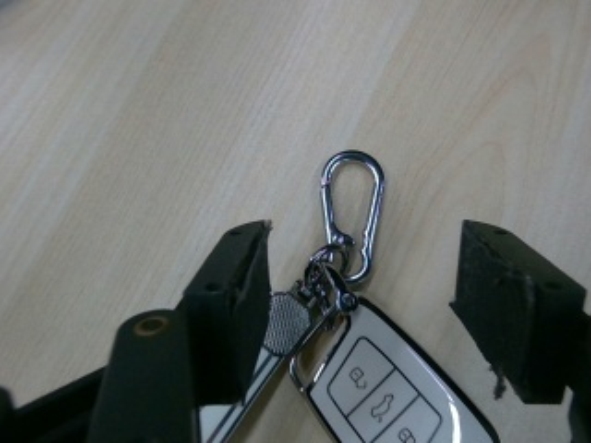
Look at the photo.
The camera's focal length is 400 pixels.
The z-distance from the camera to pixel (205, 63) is 155 mm.
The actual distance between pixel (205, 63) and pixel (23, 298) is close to 107 mm.
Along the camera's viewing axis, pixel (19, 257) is 152 mm out.
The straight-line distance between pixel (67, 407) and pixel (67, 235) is 102 mm.
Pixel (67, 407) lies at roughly 64 mm from the camera.
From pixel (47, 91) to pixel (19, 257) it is 63 mm.
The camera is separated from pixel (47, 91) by 160 mm.
